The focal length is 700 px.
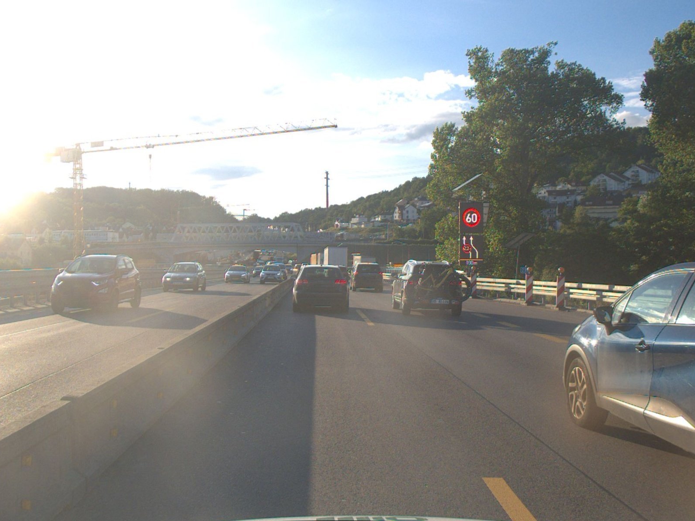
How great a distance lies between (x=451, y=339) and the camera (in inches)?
567

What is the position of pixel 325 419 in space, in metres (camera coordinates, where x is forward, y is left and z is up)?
(6.76, 0.21, -1.46)

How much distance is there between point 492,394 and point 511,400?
1.23 feet

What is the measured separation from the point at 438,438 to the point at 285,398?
2225 mm

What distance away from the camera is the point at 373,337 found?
14.2 metres

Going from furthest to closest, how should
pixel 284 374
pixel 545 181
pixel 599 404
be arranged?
pixel 545 181 > pixel 284 374 > pixel 599 404

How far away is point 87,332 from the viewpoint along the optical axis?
47.7 ft

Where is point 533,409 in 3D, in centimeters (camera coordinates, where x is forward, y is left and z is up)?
(745, -196, -150)

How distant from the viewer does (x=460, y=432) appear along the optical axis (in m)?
6.39

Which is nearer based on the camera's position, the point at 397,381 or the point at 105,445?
the point at 105,445

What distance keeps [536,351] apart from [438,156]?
64397 mm

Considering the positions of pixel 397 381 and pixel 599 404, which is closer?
pixel 599 404

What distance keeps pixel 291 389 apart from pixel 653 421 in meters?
4.36

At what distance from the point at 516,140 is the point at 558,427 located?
63.1 m

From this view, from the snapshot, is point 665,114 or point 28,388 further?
point 665,114

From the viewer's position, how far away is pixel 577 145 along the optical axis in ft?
210

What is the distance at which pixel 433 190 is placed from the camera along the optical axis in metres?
76.9

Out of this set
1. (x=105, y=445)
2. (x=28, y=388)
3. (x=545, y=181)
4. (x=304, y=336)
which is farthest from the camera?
(x=545, y=181)

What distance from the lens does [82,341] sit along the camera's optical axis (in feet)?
42.8

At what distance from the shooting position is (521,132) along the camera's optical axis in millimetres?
67919

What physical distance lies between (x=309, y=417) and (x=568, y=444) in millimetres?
2433

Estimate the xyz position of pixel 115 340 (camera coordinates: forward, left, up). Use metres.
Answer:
(13.29, 4.42, -1.45)

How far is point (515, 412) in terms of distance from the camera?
289 inches
